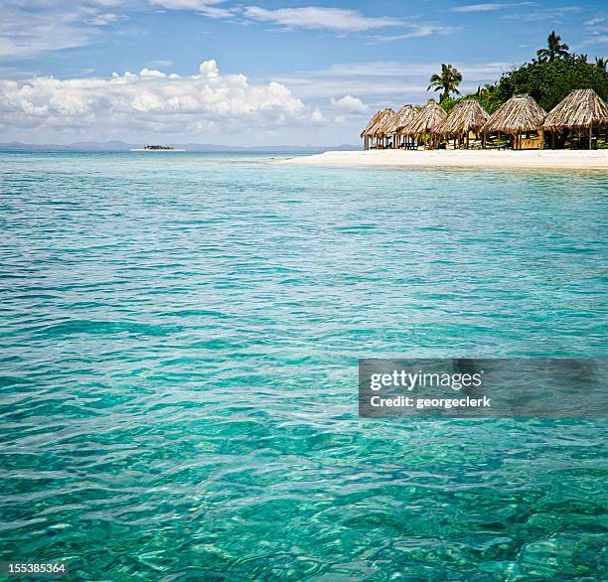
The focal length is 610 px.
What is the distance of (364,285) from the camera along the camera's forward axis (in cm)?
888

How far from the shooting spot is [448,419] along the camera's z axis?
4.58m

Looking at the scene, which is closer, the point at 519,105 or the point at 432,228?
the point at 432,228

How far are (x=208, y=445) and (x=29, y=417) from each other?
1.44m

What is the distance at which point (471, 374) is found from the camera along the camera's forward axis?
5496 mm

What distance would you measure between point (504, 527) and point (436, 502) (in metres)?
0.39

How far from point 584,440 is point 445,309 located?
11.1ft

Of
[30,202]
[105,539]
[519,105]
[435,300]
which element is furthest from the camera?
[519,105]

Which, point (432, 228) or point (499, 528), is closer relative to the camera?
point (499, 528)

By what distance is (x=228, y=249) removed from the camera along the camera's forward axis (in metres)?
12.2

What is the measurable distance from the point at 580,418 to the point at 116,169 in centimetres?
5511

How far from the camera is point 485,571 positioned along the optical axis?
116 inches

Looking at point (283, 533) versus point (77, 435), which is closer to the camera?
point (283, 533)

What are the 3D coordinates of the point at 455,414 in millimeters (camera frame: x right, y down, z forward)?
(1158, 946, 4680)

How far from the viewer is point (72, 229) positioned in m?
14.8

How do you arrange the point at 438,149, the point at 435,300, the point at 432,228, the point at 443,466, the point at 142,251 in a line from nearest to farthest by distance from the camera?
the point at 443,466, the point at 435,300, the point at 142,251, the point at 432,228, the point at 438,149

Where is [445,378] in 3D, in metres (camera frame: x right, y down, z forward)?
(1.24, 0.77, 5.36)

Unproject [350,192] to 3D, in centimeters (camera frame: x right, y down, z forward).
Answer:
(200, -428, 2648)

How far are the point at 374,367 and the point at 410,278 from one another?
3920mm

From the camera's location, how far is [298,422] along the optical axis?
4531mm

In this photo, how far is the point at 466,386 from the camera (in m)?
5.33

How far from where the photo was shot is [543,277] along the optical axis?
9234 millimetres

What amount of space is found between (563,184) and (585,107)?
20220 millimetres
